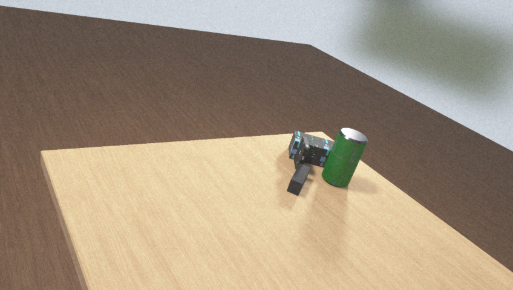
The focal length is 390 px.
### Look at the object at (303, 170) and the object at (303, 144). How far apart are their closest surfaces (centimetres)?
0.9 cm

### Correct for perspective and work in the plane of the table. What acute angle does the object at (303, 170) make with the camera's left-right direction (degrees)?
71 degrees

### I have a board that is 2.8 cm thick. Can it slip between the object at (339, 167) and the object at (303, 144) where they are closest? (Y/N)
Y

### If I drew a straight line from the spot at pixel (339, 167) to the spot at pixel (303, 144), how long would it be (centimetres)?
9.1 cm

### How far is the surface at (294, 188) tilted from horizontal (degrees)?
90 degrees

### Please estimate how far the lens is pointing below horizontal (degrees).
26 degrees

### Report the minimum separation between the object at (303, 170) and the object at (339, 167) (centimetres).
4.2 cm

